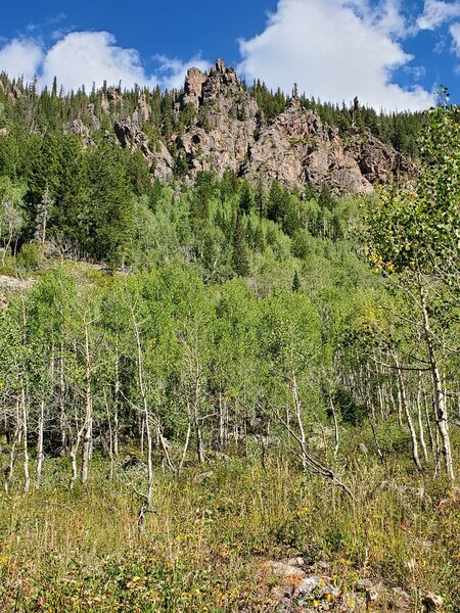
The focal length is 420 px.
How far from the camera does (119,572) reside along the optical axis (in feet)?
18.4

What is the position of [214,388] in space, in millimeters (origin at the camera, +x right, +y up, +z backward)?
(-1769, -9188, -46656)

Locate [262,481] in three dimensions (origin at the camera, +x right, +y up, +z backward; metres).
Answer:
(0.81, -4.43, -10.55)

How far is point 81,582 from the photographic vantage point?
5254 mm

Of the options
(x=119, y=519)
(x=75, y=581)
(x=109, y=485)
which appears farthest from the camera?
(x=109, y=485)

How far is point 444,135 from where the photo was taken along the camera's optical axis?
10211 millimetres

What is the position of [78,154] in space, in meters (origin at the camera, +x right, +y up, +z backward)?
(-28.20, 28.20, -77.62)

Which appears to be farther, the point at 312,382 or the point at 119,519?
the point at 312,382

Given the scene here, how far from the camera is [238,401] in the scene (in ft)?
134

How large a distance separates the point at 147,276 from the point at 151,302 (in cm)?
879

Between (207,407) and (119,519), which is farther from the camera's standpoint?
(207,407)

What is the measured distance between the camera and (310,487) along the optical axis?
9.18 m

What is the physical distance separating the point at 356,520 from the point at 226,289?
4932 centimetres

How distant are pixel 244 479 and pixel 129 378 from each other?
33299 millimetres

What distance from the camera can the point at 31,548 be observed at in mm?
7086

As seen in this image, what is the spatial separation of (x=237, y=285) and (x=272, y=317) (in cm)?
1197

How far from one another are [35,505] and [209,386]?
109 feet

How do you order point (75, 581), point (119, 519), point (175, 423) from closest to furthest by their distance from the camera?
1. point (75, 581)
2. point (119, 519)
3. point (175, 423)

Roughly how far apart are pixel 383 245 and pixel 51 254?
61366mm

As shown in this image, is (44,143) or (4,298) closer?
(4,298)

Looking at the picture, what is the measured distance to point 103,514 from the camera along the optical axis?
1010 centimetres

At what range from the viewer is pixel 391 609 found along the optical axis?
5.27m

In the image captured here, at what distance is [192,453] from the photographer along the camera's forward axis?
36.7m
